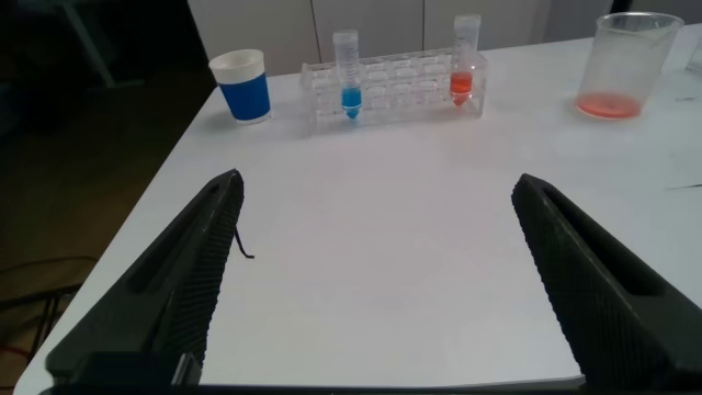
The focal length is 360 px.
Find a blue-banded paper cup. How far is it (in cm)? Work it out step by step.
Location: (233, 81)
Endpoints: (235, 50), (245, 123)
Size in the image = √((245 - 235)² + (123 - 50)²) = 74 px
Physical size ≈ 10.9 cm
Depth = focal length · physical size / size in the image = 360 · 10.9 / 74 = 53.0 cm
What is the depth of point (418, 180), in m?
0.389
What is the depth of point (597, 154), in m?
0.386
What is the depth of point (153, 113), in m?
2.534
